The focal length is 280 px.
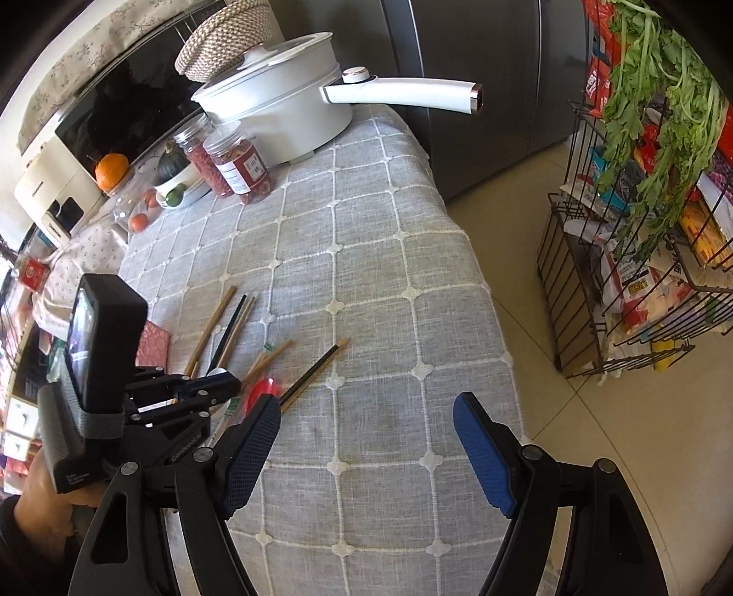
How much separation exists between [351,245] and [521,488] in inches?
10.39

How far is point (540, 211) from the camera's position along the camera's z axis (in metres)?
0.630

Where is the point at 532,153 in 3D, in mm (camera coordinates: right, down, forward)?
(551, -498, 741)

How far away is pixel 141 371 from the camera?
0.561 feet

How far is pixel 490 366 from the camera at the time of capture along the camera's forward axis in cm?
19.9

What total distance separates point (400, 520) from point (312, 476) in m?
0.076

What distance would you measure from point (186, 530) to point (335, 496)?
0.169 meters

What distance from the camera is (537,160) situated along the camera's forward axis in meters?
0.727

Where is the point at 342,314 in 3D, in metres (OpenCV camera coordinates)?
(-0.022, 0.015, 0.253)

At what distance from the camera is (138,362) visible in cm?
23.0

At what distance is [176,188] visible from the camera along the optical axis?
1.183 ft

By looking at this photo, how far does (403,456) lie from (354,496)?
0.162 ft

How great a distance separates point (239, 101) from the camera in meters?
0.280

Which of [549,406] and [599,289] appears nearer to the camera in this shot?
[599,289]

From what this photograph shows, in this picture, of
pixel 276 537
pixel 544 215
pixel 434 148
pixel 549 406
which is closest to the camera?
pixel 276 537

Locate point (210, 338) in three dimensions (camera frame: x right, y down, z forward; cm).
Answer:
(-17.3, 4.2, 27.8)

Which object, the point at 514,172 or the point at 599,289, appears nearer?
the point at 599,289

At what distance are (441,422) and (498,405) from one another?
0.148 feet

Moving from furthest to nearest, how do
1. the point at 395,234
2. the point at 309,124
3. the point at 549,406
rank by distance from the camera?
the point at 549,406 > the point at 309,124 > the point at 395,234

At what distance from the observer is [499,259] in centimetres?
58.7

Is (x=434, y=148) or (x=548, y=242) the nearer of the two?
(x=548, y=242)

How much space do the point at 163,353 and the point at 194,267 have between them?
12.7 centimetres

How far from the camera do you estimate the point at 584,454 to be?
1.192ft
